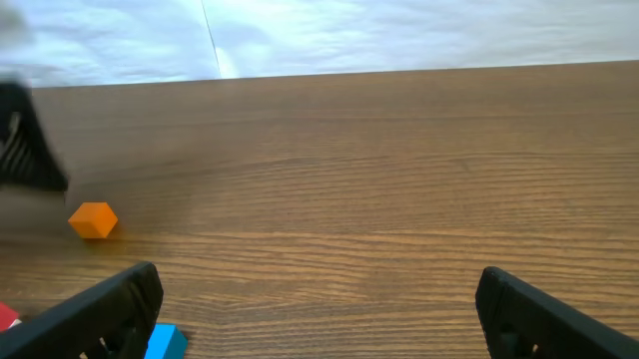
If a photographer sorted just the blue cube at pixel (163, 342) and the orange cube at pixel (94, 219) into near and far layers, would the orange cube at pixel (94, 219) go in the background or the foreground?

The background.

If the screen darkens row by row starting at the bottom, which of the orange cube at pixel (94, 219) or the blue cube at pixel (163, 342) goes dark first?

The blue cube.

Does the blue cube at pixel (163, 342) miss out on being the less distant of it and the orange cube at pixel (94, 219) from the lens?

No.

